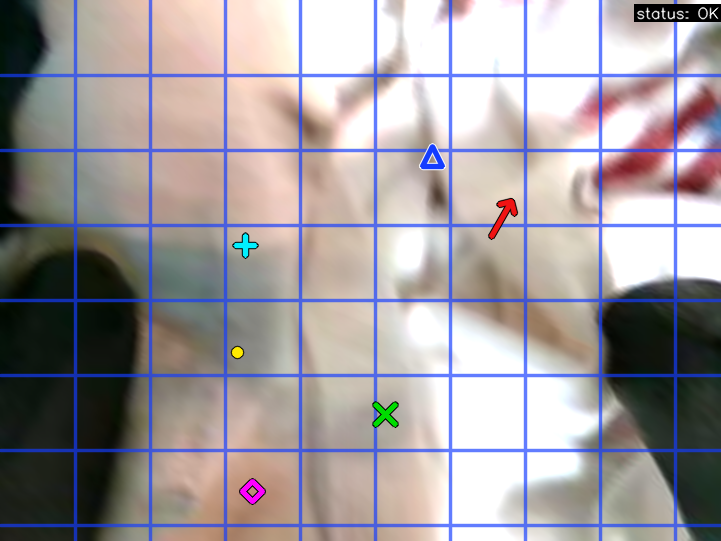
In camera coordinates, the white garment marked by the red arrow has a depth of 0.124 m.
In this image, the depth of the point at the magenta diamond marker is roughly 0.093 m.
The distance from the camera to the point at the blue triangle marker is 0.126 m.
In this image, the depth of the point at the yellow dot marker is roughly 0.099 m.
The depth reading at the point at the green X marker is 0.098 m.
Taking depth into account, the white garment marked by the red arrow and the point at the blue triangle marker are 0.015 m apart.
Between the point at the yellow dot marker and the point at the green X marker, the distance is 0.021 m.
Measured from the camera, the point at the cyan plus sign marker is 0.096 m away.
